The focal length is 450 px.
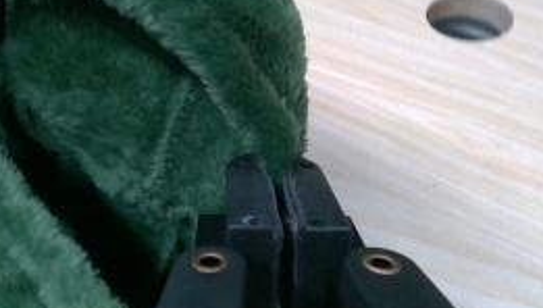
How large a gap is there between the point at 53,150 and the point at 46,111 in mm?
13

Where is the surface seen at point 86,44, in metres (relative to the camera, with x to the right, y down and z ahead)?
(-0.054, -0.032, 0.127)

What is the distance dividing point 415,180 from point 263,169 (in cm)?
14.7

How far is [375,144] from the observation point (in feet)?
0.791

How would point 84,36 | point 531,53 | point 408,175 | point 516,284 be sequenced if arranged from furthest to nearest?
1. point 531,53
2. point 408,175
3. point 516,284
4. point 84,36

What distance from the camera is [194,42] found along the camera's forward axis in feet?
0.288

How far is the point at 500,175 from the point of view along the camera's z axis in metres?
0.224

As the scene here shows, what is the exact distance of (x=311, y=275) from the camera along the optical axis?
2.97 inches

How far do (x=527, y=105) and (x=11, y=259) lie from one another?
0.814 feet

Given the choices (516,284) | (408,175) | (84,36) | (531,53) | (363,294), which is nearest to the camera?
(363,294)

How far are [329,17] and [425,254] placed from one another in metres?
0.174

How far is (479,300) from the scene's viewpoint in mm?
189

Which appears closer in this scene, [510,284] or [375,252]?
[375,252]

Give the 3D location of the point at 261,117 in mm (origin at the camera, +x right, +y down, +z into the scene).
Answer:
(-3, -8, 97)

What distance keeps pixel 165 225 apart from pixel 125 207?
1.6 cm

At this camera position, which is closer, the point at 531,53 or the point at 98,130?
the point at 98,130

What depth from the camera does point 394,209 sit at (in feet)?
0.713

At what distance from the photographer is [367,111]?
25.5 cm

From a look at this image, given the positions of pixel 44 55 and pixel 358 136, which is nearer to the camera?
pixel 44 55

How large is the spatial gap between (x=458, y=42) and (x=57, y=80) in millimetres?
235

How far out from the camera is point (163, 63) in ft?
0.385

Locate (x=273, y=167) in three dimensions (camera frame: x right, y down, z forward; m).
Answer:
(0.000, 0.003, 0.099)

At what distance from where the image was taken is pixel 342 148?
9.48 inches
